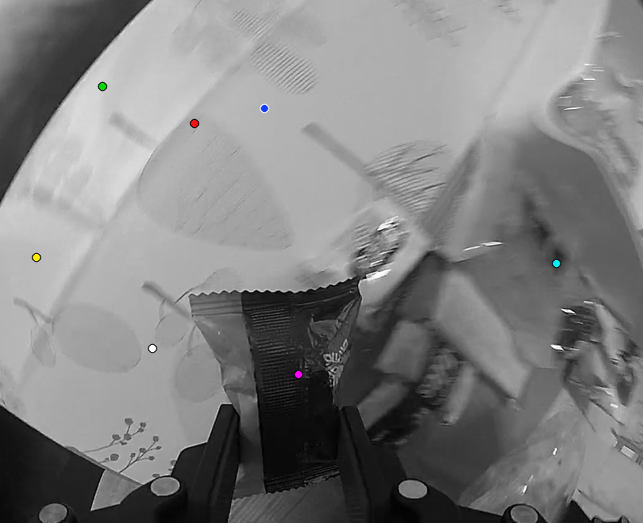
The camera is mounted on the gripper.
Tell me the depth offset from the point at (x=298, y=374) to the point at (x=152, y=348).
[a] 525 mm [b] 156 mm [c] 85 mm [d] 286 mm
c
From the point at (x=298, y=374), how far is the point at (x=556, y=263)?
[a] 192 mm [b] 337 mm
a
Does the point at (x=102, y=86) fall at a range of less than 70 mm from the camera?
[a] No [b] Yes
a
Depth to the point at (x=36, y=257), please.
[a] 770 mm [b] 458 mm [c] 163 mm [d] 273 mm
c
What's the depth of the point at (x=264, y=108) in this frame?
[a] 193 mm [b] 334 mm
a
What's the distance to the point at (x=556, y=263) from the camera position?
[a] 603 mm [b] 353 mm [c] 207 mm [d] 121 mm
c
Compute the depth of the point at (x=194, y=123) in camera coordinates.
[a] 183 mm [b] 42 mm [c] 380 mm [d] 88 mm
a
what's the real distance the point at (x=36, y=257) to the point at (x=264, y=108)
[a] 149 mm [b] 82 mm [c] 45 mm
a
